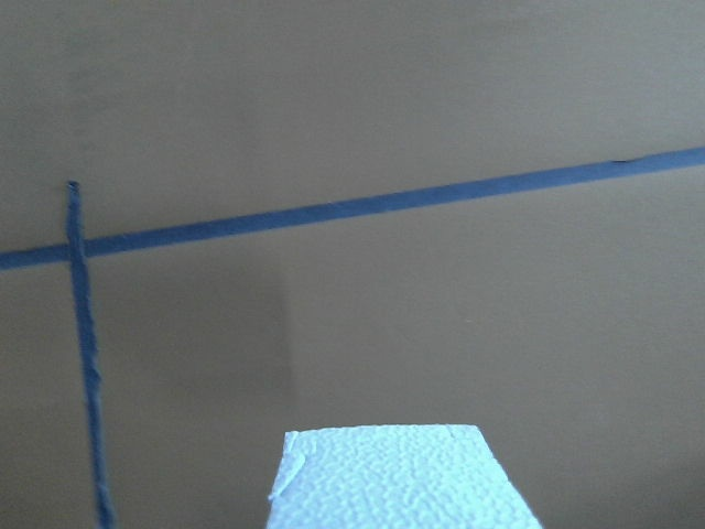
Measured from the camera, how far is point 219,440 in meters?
0.268

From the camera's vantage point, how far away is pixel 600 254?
0.280 meters

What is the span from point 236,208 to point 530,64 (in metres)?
0.178

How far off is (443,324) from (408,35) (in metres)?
0.157

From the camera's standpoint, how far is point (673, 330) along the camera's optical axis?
280 mm

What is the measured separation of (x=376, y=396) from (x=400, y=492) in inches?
5.84

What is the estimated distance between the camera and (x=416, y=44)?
0.911ft

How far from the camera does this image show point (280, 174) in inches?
10.74

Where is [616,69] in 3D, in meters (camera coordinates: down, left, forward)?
(-0.109, -0.145, 0.282)

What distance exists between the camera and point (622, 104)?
28.2 cm

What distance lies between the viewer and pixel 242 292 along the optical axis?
27.1 centimetres

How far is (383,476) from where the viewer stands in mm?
132

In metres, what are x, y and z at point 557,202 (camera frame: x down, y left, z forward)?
(-0.036, -0.112, 0.279)

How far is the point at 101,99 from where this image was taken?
0.270 metres

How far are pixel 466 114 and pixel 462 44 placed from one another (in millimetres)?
38

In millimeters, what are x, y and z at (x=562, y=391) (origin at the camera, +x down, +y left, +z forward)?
(67, -113, 277)

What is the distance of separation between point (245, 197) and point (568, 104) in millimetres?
184

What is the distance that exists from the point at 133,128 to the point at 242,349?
13.0 centimetres
